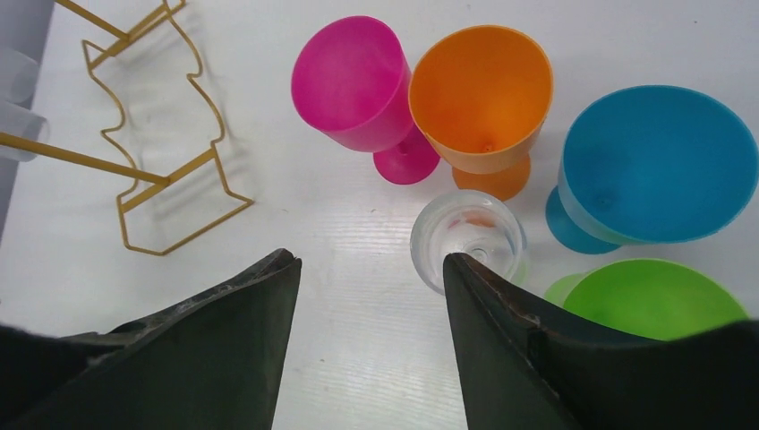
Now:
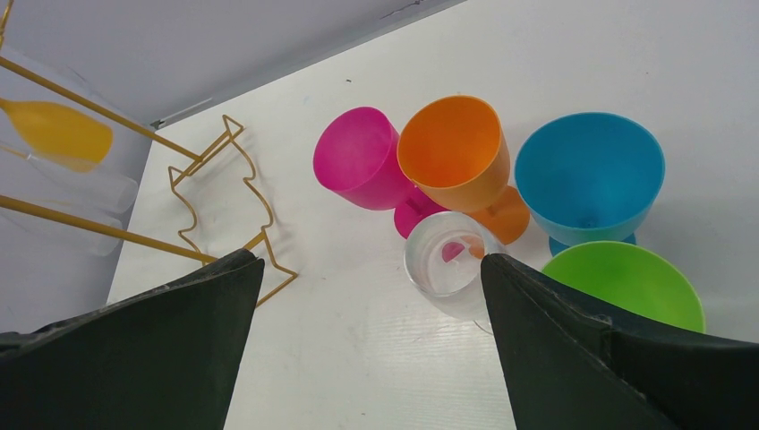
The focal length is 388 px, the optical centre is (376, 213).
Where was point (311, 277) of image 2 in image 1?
[268, 206]
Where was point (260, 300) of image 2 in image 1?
[207, 226]
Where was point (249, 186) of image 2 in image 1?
[194, 86]
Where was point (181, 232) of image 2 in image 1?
[104, 132]
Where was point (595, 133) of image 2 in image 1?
[665, 110]
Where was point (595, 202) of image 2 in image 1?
[619, 180]
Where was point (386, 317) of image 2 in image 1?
[354, 264]
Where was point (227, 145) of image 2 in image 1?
[163, 23]
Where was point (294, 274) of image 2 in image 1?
[249, 201]
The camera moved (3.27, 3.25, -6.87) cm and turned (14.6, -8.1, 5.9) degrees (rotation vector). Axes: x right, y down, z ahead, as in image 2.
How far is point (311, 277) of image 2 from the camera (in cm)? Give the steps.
Same point in image 1: (268, 206)
Lens distortion: small
Corrected for the turn = (268, 206) rotated by (-14.6, 8.1, -5.9) degrees = (328, 314)
Parallax in y = 314 − 277 = 37 px
Pixels from centre = 314 − 213 = 101 px
Depth = (focal length × move down − pixels from centre × move ahead) ÷ parallax = (388 × 3.25 − 101 × (-6.87)) ÷ 37 = (1261 − (-693.87)) ÷ 37 = 1954.87 ÷ 37 = 52.8 cm
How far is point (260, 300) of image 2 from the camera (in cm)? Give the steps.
Same point in image 1: (207, 226)
Lens distortion: small
Corrected for the turn = (207, 226) rotated by (-14.6, 8.1, -5.9) degrees = (270, 340)
Parallax in y = 340 − 300 = 40 px
Pixels from centre = 340 − 213 = 127 px
Depth = (focal length × move down − pixels from centre × move ahead) ÷ parallax = (388 × 3.25 − 127 × (-6.87)) ÷ 40 = (1261 − (-872.49)) ÷ 40 = 2133.49 ÷ 40 = 53.3 cm
